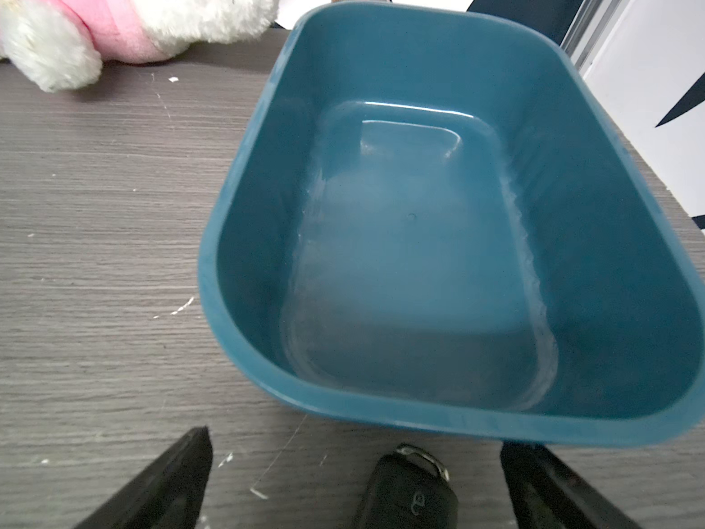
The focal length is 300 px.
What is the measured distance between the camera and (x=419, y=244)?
0.187m

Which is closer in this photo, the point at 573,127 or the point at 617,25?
the point at 573,127

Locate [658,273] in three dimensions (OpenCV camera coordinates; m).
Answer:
(0.118, 0.003, 0.111)

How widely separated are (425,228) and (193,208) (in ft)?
0.479

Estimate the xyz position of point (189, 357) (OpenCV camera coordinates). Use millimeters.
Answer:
(-77, 41, 146)

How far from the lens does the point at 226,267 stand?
108 millimetres

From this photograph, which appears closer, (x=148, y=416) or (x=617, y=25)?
(x=148, y=416)

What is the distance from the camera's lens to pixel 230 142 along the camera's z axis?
0.753 ft

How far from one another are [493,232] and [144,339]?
20.4cm

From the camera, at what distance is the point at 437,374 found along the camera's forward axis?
14.5cm

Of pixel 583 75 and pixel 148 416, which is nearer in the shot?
pixel 148 416

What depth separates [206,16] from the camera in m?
0.225

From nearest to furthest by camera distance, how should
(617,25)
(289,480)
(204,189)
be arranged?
(289,480)
(204,189)
(617,25)

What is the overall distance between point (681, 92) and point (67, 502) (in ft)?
1.731

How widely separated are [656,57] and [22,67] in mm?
565

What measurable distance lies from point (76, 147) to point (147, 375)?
17.7 cm

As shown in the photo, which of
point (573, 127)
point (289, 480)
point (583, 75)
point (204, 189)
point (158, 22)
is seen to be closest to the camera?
point (289, 480)

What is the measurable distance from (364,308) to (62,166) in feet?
0.727

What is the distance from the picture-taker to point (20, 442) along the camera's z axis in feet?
0.418

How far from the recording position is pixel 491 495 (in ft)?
0.390

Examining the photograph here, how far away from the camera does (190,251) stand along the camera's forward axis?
17.8cm

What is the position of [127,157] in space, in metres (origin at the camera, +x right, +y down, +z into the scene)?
(-0.154, -0.068, 0.217)

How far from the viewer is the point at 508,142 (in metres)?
0.235
